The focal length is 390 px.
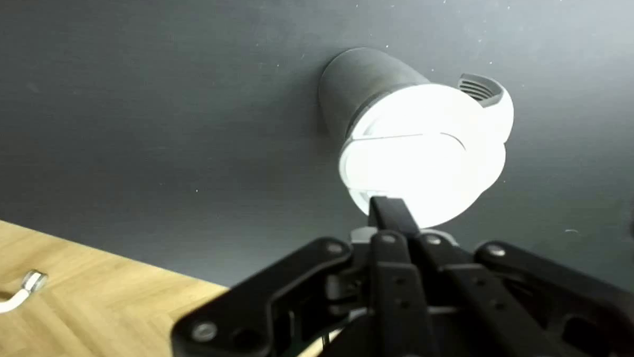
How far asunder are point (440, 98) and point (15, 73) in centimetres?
44.4

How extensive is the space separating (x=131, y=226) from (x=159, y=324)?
3.940 ft

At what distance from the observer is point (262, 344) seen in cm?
8.6

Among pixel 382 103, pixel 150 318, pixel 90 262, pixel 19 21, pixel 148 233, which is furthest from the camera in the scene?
pixel 150 318

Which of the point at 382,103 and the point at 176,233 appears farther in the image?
the point at 176,233

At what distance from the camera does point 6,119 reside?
1.421 feet

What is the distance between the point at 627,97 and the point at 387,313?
1.726 feet

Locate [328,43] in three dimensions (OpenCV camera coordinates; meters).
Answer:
(0.012, -0.145, 0.417)

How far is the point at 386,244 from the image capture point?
0.124 m

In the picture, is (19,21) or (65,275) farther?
(65,275)

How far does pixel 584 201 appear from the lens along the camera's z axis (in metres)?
0.510

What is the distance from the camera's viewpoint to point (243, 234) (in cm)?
50.7

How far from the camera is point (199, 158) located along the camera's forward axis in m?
0.463

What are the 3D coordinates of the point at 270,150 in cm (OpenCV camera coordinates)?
(-5.6, -3.3, 46.3)

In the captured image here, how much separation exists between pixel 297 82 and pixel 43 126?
0.955 feet

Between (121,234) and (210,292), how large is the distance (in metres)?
1.042

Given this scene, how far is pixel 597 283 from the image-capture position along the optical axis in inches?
4.18

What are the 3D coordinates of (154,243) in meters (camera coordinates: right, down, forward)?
(-0.211, 0.084, 0.506)

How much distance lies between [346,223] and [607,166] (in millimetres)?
339

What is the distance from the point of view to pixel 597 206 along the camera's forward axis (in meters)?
0.514

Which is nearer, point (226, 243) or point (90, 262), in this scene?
point (226, 243)

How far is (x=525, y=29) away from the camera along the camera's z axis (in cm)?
42.0

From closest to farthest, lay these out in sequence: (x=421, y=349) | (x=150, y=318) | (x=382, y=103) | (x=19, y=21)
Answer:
(x=421, y=349) → (x=382, y=103) → (x=19, y=21) → (x=150, y=318)
